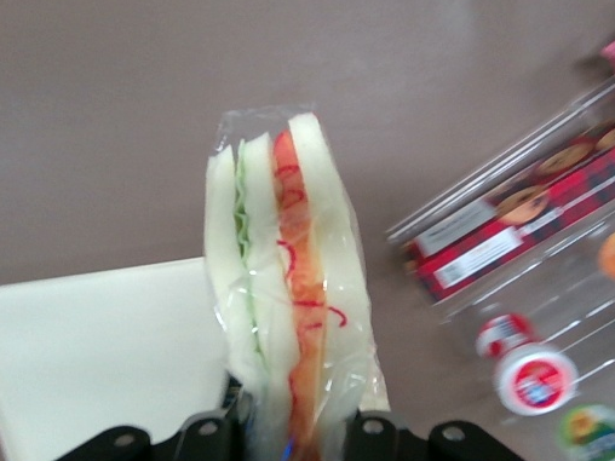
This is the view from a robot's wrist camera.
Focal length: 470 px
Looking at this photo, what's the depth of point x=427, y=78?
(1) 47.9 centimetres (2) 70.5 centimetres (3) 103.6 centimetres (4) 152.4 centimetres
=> (1) 47.9 centimetres
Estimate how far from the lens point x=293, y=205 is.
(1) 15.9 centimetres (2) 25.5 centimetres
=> (1) 15.9 centimetres
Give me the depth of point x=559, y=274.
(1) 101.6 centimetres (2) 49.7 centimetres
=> (2) 49.7 centimetres
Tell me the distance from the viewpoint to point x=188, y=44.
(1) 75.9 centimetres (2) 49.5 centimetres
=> (2) 49.5 centimetres
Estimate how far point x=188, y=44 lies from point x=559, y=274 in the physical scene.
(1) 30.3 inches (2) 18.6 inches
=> (2) 18.6 inches
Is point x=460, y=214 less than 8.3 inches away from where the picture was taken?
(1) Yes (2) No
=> (2) No
